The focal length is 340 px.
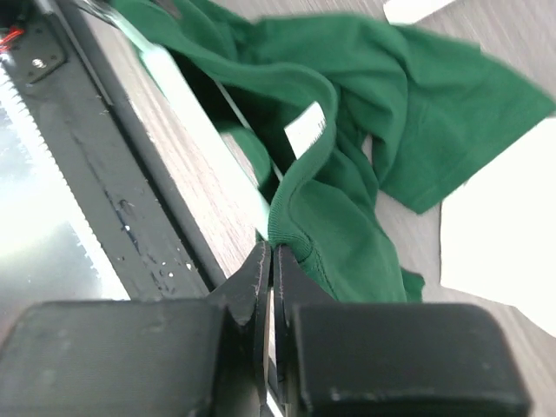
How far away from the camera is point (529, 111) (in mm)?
349

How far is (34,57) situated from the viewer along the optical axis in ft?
1.497

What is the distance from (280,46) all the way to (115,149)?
0.839 feet

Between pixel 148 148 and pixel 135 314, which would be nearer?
pixel 135 314

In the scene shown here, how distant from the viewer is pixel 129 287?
463 millimetres

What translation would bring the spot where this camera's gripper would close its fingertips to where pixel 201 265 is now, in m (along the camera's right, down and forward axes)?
(-0.101, 0.059, 0.309)

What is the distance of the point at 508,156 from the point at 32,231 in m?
0.620

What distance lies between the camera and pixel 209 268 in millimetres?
456

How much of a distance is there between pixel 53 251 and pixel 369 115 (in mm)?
458

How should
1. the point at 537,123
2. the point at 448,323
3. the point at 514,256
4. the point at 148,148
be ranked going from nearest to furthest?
the point at 448,323 < the point at 537,123 < the point at 514,256 < the point at 148,148

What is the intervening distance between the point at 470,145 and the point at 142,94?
1.320ft

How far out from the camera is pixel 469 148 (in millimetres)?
359

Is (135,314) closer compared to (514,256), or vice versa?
(135,314)

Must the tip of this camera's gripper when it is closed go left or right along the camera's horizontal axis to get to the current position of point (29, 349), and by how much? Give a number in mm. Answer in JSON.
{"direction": "left", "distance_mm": 21}

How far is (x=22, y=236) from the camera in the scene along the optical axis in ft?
1.575

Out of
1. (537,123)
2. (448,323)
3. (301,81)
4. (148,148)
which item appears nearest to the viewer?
(448,323)

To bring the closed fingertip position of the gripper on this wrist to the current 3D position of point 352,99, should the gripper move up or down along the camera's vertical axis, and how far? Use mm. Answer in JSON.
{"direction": "up", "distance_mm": 135}

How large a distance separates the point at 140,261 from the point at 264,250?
38.2cm

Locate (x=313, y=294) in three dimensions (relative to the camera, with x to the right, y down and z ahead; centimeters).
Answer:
(0.9, 2.2, 8.7)

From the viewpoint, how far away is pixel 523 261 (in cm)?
38.1

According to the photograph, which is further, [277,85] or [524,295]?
[524,295]

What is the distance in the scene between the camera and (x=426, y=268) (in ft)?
1.348

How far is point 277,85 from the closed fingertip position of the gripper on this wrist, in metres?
0.096

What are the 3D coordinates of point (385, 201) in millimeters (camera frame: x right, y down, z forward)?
(128, -9, 412)

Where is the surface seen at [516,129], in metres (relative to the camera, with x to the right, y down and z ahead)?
(0.249, -0.083, 0.353)

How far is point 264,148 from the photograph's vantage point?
23.7cm

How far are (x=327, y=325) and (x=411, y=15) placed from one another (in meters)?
0.433
